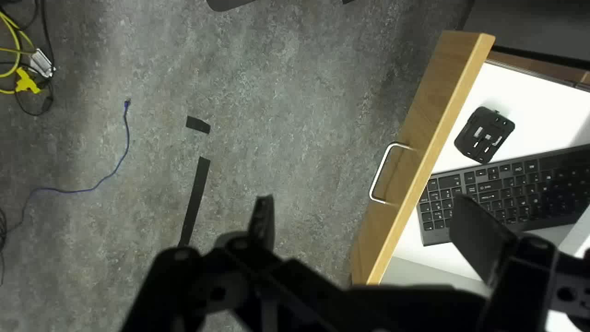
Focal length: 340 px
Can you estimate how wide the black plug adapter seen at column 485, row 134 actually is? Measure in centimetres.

5.9 cm

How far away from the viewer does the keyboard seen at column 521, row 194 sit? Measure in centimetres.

55.9 cm

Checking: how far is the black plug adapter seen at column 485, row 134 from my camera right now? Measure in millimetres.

510 mm

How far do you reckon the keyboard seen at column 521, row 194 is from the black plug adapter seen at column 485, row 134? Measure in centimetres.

13.6 cm

